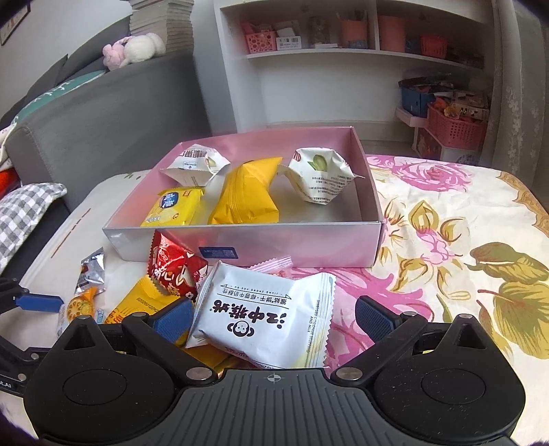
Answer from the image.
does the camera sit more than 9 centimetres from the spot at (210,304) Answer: yes
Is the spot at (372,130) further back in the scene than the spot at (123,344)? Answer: yes
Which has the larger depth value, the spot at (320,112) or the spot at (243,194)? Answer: the spot at (320,112)
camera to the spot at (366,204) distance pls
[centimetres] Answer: 21.7 centimetres
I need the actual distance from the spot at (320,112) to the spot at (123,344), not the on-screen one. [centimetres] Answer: 121.4 centimetres
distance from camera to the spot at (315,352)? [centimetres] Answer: 12.4 centimetres
